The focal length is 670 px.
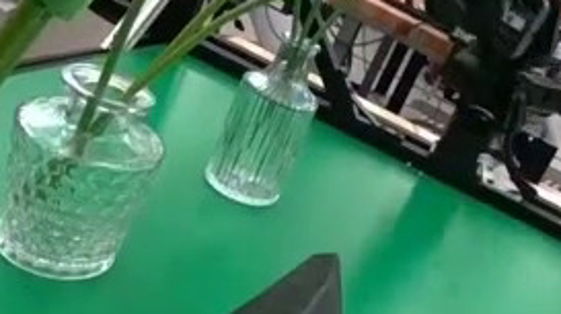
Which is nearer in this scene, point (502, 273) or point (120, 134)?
point (120, 134)

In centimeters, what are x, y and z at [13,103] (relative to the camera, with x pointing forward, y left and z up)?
(50.7, 18.4, 3.7)

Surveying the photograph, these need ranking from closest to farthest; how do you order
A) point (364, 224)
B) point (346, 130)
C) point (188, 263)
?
point (188, 263) < point (364, 224) < point (346, 130)

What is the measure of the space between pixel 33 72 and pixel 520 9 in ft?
1.350

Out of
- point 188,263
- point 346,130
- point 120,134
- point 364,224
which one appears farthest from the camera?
point 346,130

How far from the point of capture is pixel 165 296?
372 millimetres

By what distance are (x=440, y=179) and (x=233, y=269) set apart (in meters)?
0.378

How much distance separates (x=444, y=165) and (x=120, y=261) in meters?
0.449

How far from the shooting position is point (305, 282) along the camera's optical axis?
94 millimetres

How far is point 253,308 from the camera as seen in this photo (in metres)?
0.086

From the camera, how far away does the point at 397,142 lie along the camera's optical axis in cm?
74.4

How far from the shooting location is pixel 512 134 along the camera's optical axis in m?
0.728

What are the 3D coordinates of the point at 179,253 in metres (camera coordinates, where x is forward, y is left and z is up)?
(0.412, 0.058, -0.058)

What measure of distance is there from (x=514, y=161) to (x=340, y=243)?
0.347 metres

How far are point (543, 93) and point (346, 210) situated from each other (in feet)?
1.000

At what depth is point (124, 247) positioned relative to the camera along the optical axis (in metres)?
0.400

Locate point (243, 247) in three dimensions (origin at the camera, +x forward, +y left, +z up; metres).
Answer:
(0.442, 0.022, -0.059)

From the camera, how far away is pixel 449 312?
18.22 inches

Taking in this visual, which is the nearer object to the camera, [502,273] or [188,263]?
[188,263]

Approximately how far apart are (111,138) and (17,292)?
84mm

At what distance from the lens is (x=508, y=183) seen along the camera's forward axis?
0.754m

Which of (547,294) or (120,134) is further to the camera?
(547,294)

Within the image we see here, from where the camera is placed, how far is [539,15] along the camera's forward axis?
58.6cm
